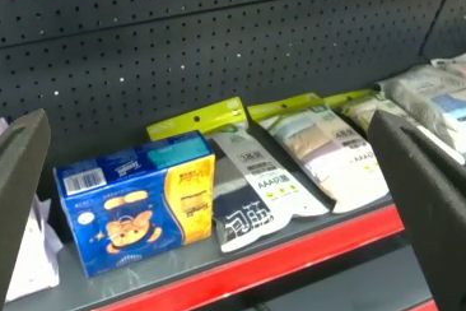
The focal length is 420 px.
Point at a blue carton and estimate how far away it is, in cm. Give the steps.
Position in the image: (134, 204)
Edge pixels: (69, 224), (213, 176)
Size in the image = √((213 − 69)² + (224 − 176)²) = 152 px
Physical size ≈ 15.7 cm
Depth = focal length × physical size / size in the image = 420 × 15.7 / 152 = 43.4 cm
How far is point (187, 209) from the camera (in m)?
0.472
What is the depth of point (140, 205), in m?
0.437
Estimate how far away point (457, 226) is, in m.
0.089
